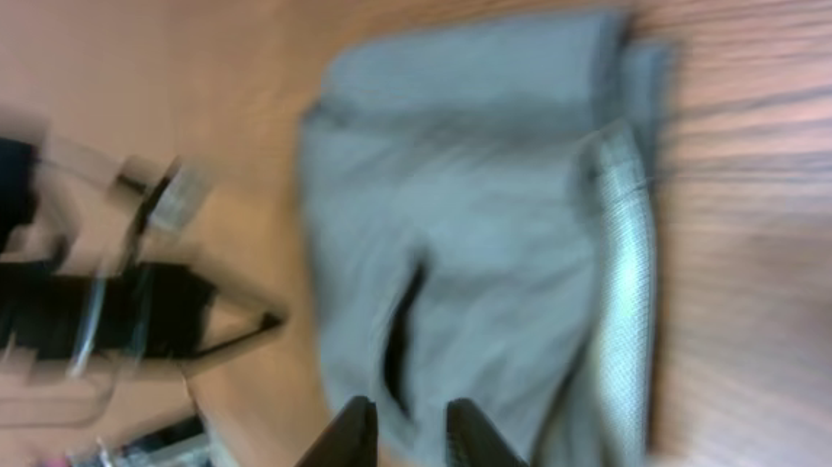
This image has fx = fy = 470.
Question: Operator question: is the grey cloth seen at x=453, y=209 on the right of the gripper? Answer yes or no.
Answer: Yes.

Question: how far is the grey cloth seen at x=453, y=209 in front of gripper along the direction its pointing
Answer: Around 178 millimetres.

